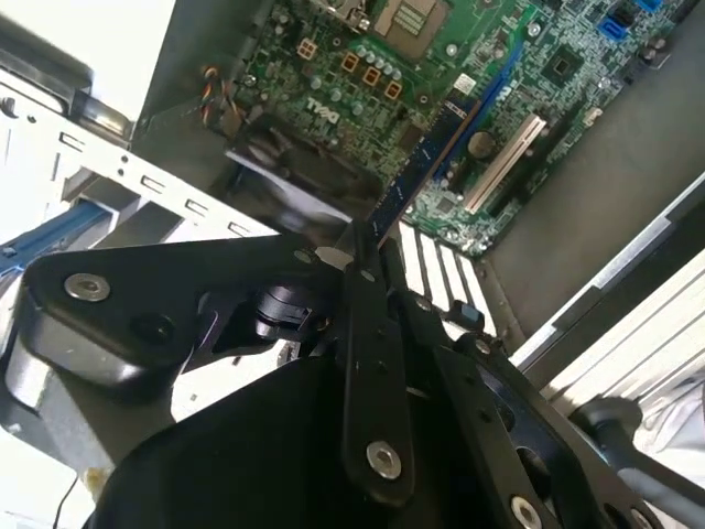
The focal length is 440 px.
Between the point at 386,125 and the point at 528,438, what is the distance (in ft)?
0.924

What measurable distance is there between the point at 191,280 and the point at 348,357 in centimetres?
3.4

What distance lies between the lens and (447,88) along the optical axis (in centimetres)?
32.1

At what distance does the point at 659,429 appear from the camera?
64.9cm

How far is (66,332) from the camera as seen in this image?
0.214 ft

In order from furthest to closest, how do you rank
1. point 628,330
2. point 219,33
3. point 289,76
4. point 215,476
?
point 628,330
point 289,76
point 219,33
point 215,476

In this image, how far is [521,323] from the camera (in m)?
0.302

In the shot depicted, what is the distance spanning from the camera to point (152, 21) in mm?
181

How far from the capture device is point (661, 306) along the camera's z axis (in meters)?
0.422

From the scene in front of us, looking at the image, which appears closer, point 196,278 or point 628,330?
point 196,278

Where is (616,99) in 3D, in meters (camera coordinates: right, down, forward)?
(0.195, -0.121, 0.318)

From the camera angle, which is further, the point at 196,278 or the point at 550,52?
the point at 550,52

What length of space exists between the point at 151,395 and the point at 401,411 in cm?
4.1

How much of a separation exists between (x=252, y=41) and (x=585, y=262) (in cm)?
27.3

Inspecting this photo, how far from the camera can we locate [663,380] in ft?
1.545

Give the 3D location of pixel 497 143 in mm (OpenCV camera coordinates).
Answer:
(113, -93, 337)

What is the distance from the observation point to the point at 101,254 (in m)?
0.080

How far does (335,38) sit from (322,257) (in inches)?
9.45

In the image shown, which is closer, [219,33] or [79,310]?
[79,310]

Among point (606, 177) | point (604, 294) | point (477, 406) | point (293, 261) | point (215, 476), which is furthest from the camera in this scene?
point (606, 177)

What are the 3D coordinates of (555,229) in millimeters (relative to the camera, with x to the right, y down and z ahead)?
(148, -25, 315)

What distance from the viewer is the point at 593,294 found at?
0.742 feet

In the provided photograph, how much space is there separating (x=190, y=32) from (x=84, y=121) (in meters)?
0.065
